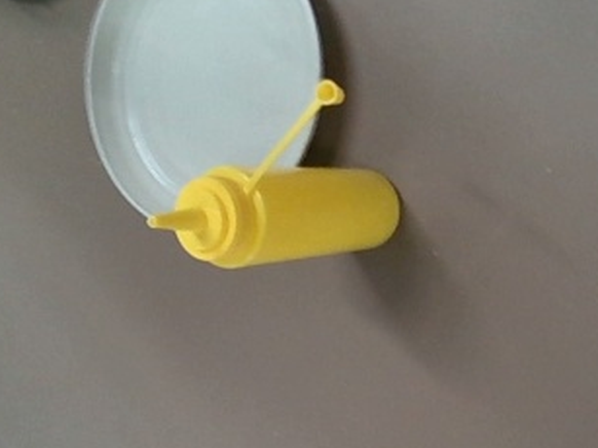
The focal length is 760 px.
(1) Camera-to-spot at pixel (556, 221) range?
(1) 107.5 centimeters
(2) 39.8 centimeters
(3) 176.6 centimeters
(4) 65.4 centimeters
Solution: (2) 39.8 centimeters
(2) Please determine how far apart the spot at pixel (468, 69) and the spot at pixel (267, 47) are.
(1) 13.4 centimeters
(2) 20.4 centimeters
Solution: (1) 13.4 centimeters
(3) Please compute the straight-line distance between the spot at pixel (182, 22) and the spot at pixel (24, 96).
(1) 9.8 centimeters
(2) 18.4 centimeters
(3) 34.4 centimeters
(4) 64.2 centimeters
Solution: (2) 18.4 centimeters
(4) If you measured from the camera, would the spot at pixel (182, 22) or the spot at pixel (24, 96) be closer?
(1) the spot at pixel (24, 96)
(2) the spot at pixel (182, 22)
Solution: (2) the spot at pixel (182, 22)
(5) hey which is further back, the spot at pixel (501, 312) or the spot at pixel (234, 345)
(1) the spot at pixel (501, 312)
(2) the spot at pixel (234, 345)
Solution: (2) the spot at pixel (234, 345)
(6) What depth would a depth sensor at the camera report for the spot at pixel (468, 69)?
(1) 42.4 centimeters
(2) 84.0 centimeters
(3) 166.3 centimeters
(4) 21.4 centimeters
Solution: (1) 42.4 centimeters
